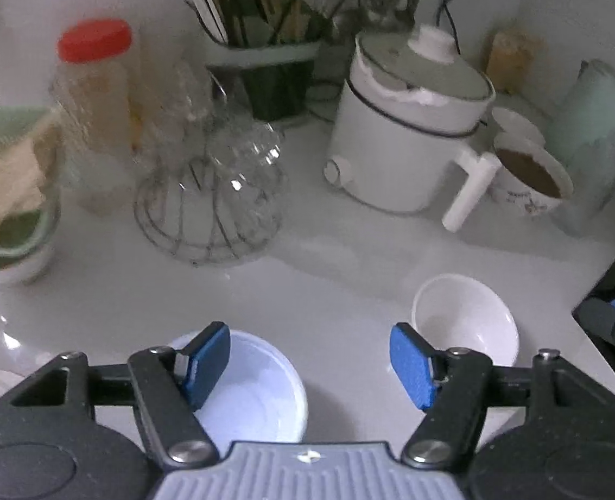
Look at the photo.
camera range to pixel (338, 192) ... 51.7 centimetres
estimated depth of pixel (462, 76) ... 40.4 centimetres
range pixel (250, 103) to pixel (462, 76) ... 27.8 centimetres
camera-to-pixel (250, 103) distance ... 52.2 centimetres
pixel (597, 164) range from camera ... 50.6 centimetres
